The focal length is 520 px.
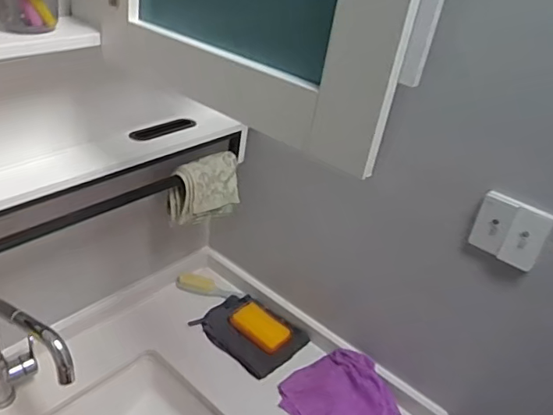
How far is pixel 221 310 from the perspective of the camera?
105.2 cm

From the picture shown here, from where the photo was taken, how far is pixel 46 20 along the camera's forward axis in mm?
611

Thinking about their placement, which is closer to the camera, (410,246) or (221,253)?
(410,246)

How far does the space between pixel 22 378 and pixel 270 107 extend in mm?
677

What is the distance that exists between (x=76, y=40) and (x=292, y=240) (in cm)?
58.1

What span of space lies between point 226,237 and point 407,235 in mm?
440

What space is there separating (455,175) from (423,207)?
0.098 metres

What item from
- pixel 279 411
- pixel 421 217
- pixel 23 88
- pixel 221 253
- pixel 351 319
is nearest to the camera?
pixel 23 88

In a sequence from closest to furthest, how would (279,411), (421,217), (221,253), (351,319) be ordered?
(421,217) < (279,411) < (351,319) < (221,253)

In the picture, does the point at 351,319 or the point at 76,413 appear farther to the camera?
the point at 351,319

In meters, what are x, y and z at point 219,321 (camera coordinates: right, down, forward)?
(-0.115, 0.225, 1.032)

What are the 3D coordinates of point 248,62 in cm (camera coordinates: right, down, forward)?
(-2.9, -14.2, 50.9)

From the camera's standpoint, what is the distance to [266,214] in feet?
3.531

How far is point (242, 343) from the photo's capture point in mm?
1011

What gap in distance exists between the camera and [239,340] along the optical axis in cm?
101.4

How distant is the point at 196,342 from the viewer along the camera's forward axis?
100.2 cm

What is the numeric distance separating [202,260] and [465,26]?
0.785 meters

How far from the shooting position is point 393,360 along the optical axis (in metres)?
1.018

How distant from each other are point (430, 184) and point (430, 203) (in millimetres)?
36

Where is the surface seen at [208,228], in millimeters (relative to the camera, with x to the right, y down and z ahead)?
(-157, 47, 1181)

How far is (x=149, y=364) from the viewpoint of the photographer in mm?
967

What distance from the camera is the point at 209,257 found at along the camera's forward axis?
1175 mm

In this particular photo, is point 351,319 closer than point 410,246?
No
